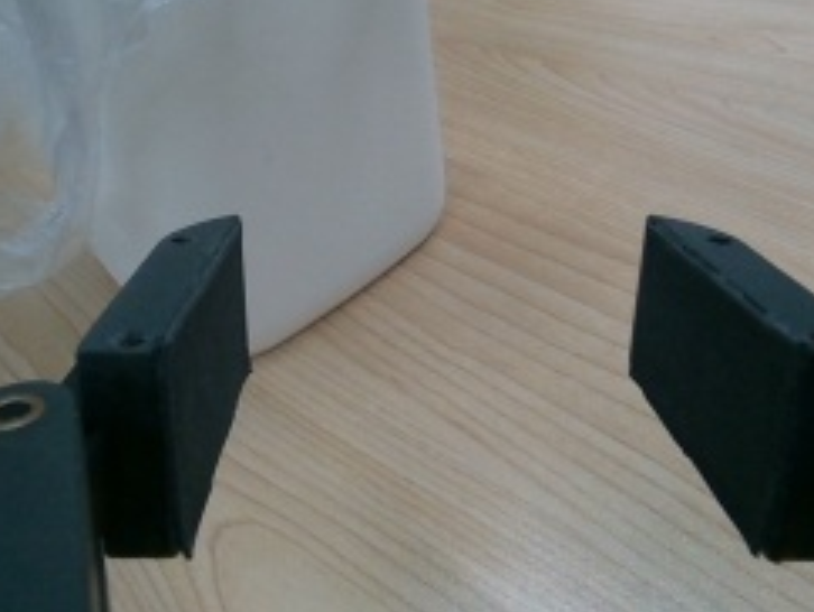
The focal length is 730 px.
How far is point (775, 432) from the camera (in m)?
0.073
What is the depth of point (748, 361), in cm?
7.7
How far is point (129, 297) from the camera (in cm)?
8.2
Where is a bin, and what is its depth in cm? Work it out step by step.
Location: (287, 146)
Opposite edges: (92, 247), (431, 61)
Apparent span = √((431 - 92)² + (247 - 61)²) = 387 px
True span ≈ 11.0 cm
Depth = focal length × true span / apparent span = 730 × 11.0 / 387 = 20.7 cm
